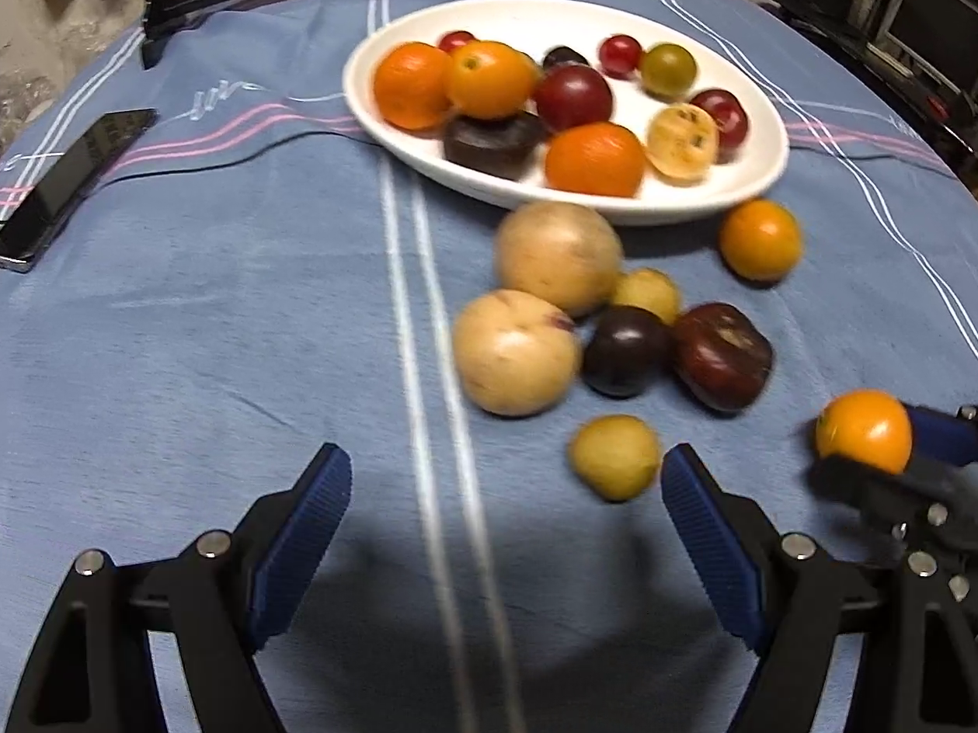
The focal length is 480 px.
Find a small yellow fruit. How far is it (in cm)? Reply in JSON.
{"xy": [615, 456], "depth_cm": 13.1}
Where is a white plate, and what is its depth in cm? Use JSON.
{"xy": [760, 170], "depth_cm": 21.1}
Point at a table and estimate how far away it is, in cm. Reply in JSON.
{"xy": [154, 372], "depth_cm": 15.1}
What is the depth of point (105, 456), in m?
0.128
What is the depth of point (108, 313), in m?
0.164
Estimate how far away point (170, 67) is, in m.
0.313
